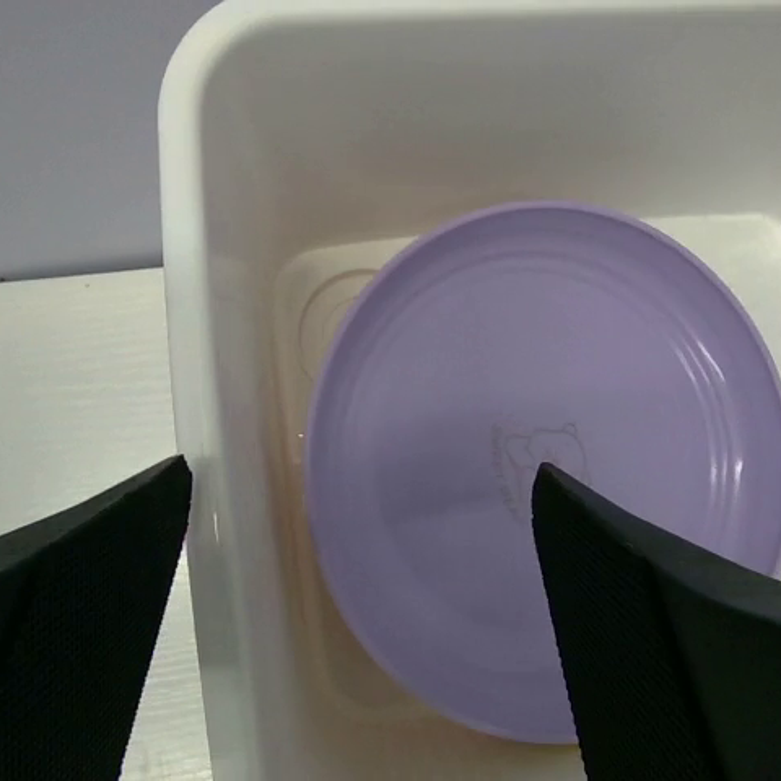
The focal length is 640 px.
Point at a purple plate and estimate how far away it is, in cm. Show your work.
Location: (532, 334)
Opposite edges: (344, 617), (729, 294)
Span in pixels = √((729 − 344)² + (617 − 294)²) = 503 px
Actual span ≈ 19.3 cm
Depth = focal length × actual span ÷ span in pixels = 640 × 19.3 ÷ 503 = 24.6 cm
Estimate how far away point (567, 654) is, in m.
0.120
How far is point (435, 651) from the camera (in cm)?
23.0
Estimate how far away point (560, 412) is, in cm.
25.3
